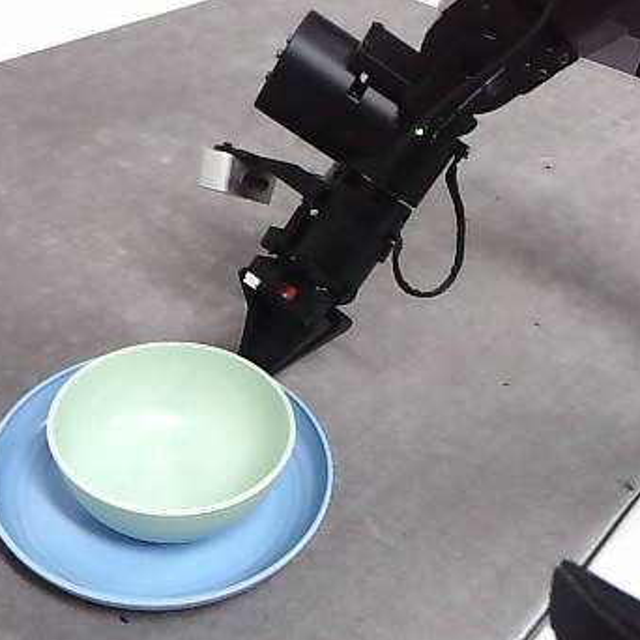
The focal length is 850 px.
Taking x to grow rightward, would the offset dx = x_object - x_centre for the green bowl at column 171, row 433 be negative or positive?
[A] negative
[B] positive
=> [A] negative
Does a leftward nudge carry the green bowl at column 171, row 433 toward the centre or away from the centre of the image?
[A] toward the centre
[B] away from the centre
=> [B] away from the centre
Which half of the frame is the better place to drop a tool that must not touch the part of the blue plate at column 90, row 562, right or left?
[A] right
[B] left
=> [A] right
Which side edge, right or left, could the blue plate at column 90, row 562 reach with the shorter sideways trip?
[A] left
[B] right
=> [A] left
